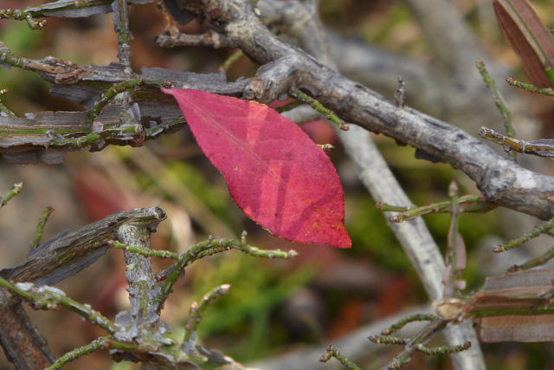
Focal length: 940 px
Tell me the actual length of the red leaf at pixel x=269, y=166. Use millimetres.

Approx. 45 mm

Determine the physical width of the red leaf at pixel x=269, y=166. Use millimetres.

Approx. 19 mm

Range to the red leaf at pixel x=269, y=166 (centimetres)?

Approx. 18 cm

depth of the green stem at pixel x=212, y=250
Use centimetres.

Approx. 17 cm

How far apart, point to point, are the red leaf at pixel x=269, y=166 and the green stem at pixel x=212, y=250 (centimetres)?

Approx. 2 cm

